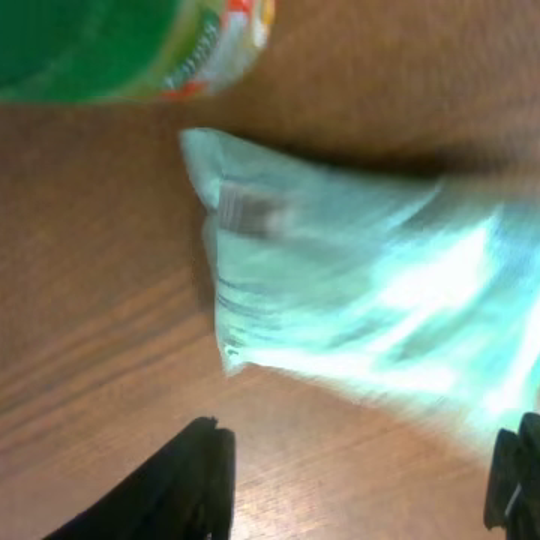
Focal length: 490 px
I need to move sideways to line up with the ribbed green plastic lid, and the move is 5.9 centimeters to the left.
Measured along the approach axis, the fingertips are short of the ribbed green plastic lid by 2.4 centimeters.
